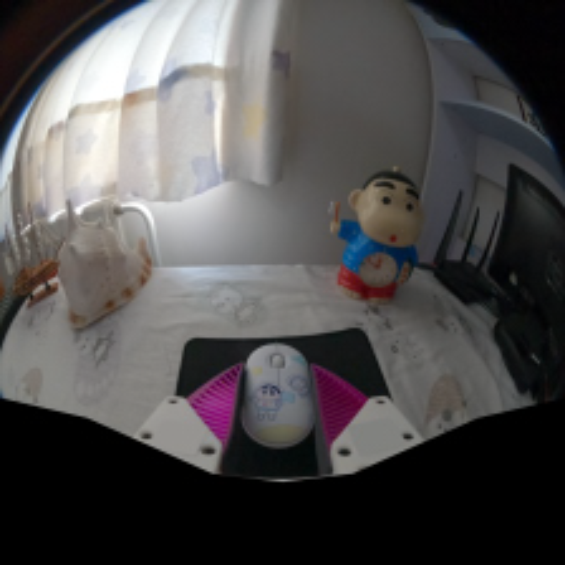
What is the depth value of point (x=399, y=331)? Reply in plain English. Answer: Around 31.6 cm.
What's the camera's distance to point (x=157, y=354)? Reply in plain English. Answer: I'd say 24.1 cm.
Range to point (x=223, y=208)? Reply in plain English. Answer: Around 58.3 cm.
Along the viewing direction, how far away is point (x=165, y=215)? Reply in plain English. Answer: The camera is 56.7 cm from point (x=165, y=215).
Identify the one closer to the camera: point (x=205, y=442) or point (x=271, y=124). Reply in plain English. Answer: Closer: point (x=205, y=442)
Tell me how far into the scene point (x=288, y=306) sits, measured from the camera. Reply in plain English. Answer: 34.5 cm or so.
